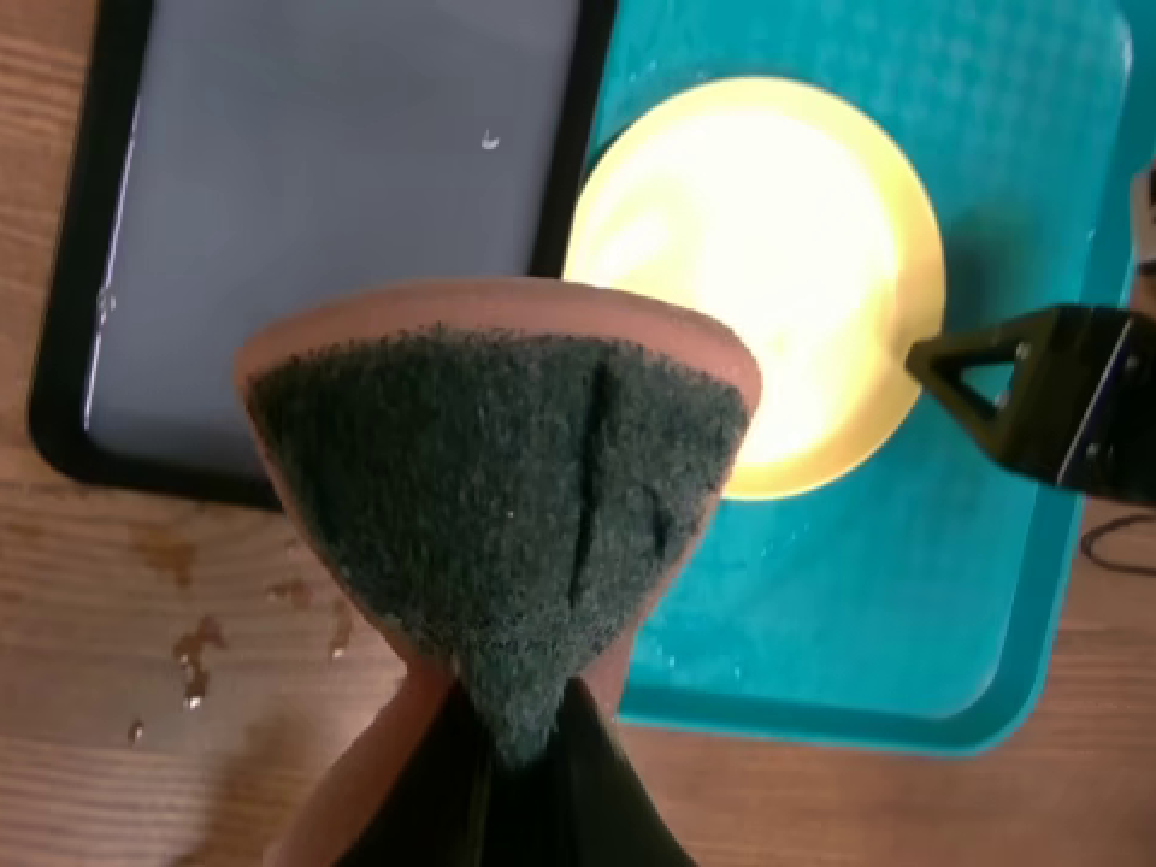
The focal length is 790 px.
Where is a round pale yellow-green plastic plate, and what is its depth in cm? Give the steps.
Location: (757, 217)
Opposite edges: (657, 110), (892, 430)
Apparent size = √((892 - 657)² + (430 - 110)²) = 397 px
Actual size ≈ 19.1 cm
Distance from the camera = focal length · actual size / apparent size = 790 · 19.1 / 397 = 38.0 cm
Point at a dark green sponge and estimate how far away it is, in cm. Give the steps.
Location: (499, 461)
Opposite edges: (313, 355), (646, 593)
Apparent size = √((646 - 313)² + (593 - 355)²) = 409 px
Actual size ≈ 4.4 cm
Distance from the camera = focal length · actual size / apparent size = 790 · 4.4 / 409 = 8.5 cm
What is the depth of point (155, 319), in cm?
31.7
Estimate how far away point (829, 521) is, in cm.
38.6
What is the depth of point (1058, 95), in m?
0.393
